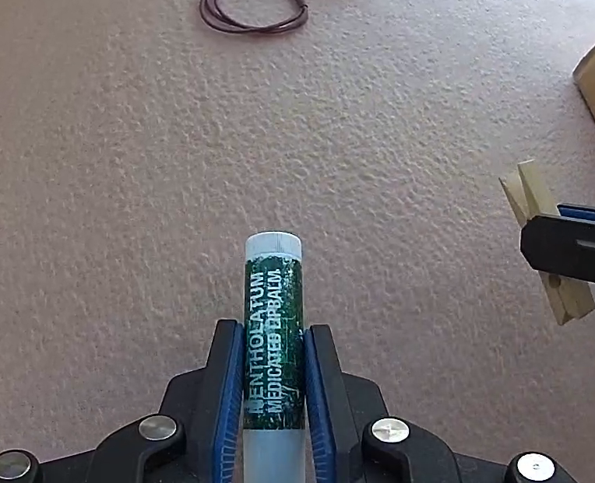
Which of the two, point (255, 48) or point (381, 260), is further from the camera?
point (255, 48)

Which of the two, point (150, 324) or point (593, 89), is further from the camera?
point (593, 89)

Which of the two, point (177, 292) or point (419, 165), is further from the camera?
point (419, 165)

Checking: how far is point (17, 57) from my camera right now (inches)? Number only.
6.6

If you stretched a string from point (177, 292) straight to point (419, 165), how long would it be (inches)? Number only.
4.4

